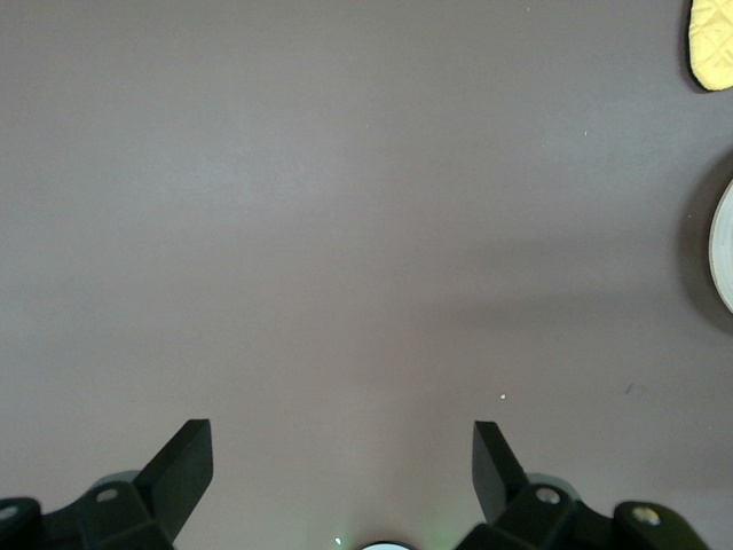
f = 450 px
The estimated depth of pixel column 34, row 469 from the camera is 0.73 metres.
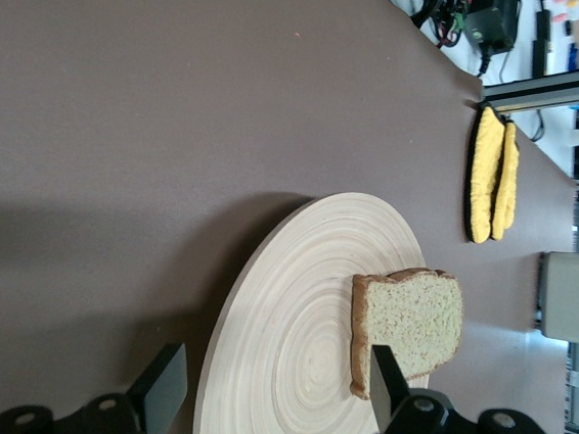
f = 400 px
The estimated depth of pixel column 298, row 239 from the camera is 0.29 metres.
